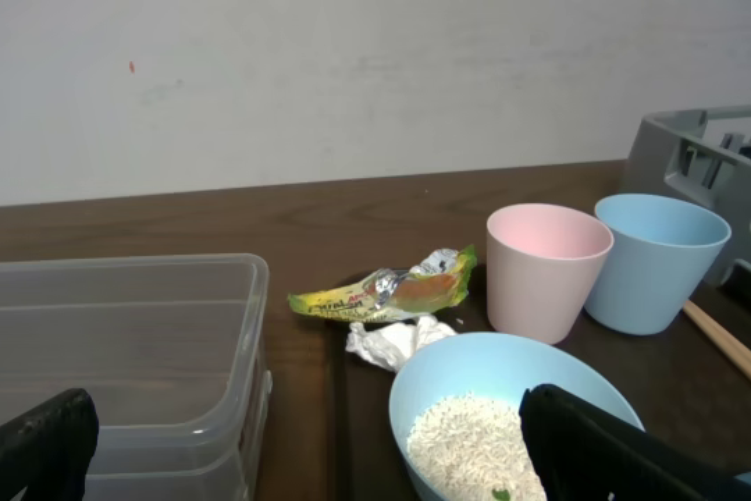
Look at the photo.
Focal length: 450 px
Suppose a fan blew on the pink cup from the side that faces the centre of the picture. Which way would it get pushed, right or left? right
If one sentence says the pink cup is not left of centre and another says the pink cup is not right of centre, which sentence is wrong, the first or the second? the second
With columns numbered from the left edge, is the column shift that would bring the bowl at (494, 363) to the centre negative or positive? negative
